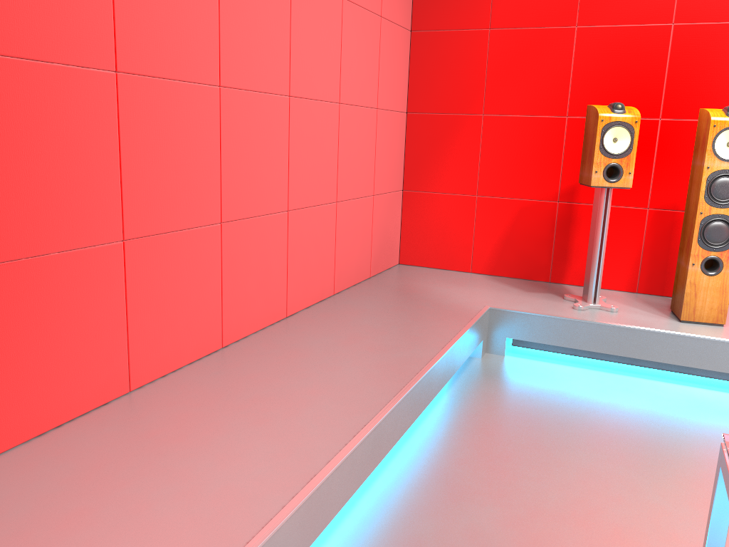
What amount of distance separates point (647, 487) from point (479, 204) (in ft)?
7.37

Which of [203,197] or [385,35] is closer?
[203,197]

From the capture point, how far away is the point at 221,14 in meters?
2.25

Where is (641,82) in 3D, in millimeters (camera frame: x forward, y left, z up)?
(3519, -1545, 1065)

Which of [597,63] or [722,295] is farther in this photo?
[597,63]

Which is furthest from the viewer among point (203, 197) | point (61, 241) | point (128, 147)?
point (203, 197)

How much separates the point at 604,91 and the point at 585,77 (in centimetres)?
14

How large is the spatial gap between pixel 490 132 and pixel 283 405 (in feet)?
8.25

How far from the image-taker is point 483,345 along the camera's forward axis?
324cm

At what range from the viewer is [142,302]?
206 centimetres

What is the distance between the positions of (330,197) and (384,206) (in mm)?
768

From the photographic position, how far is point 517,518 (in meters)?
1.88

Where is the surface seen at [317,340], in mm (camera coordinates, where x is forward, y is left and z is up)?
(2656, 199, -280)

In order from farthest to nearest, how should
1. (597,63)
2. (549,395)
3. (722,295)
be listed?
(597,63)
(722,295)
(549,395)

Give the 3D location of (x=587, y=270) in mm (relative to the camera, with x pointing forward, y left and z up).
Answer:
(3390, -1199, 17)

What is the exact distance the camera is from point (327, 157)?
314 cm

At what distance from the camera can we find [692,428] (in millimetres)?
2537

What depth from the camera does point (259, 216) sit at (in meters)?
2.64

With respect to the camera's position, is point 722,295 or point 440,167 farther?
point 440,167

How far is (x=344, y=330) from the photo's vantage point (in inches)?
110

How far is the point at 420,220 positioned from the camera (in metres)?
4.18

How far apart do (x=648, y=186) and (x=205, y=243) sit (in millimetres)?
2576

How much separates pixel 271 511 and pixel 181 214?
1.13m
